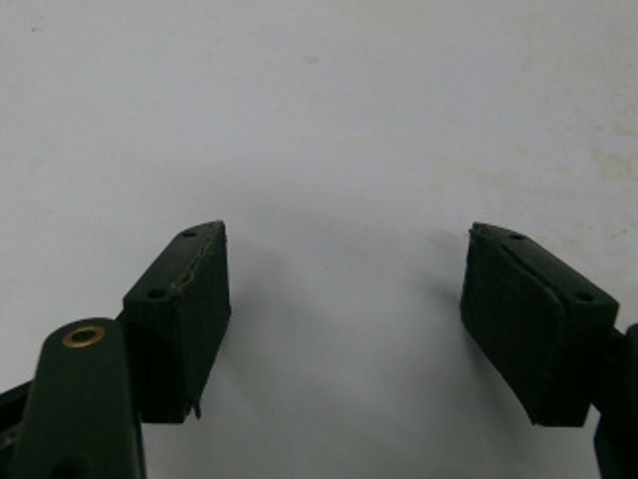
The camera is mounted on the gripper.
Tell me the distance between the camera and point (341, 158).
Answer: 0.132 meters
How far into the scene is point (242, 20), counting from the camera?
Answer: 0.165 meters
Is it the case that point (122, 114) lies farther from the camera than point (339, 430)?
Answer: yes
